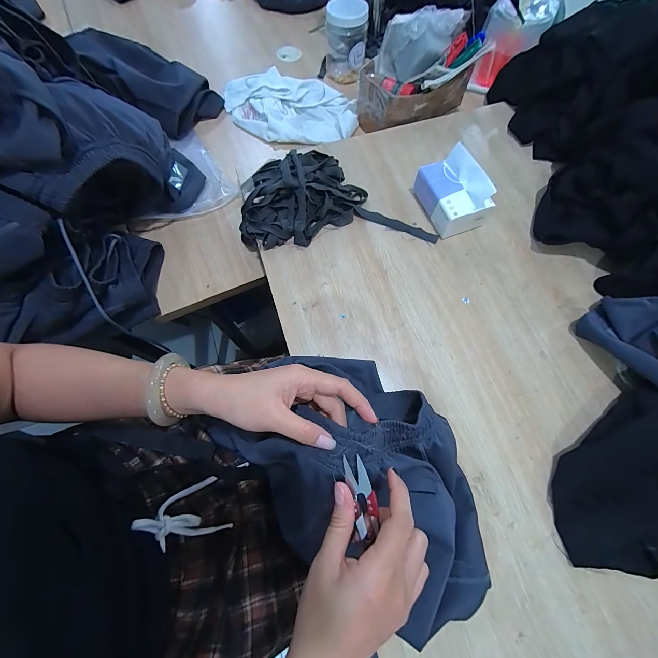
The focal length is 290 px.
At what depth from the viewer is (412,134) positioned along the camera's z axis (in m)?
0.599

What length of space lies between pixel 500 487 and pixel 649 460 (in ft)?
0.595

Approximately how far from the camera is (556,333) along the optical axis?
462 millimetres

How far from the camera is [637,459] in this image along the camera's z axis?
367 mm

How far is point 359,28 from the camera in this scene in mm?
628

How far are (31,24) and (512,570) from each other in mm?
1070

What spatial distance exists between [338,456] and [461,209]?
427mm

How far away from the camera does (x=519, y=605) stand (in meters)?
0.345

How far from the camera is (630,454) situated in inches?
14.48

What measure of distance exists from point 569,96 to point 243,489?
0.862 m

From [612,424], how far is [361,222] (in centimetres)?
47.3

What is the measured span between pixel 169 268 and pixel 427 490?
552mm

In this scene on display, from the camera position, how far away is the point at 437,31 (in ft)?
1.829

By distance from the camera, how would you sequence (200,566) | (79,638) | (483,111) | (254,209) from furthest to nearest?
(483,111) > (254,209) > (200,566) > (79,638)

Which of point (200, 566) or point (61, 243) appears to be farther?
point (61, 243)

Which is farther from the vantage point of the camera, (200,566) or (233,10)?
(233,10)

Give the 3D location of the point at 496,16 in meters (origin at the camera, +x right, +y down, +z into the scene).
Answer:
(0.352, -0.657, 0.611)

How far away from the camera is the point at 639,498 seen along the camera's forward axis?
1.213 ft

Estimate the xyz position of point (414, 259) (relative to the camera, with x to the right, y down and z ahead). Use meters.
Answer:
(0.148, -0.120, 0.503)

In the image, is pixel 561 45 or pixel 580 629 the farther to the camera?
pixel 561 45

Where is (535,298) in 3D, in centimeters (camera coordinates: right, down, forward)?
(34.3, -5.1, 48.1)

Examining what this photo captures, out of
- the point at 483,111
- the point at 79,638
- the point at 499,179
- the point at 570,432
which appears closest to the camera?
the point at 79,638

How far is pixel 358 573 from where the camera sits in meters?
0.203
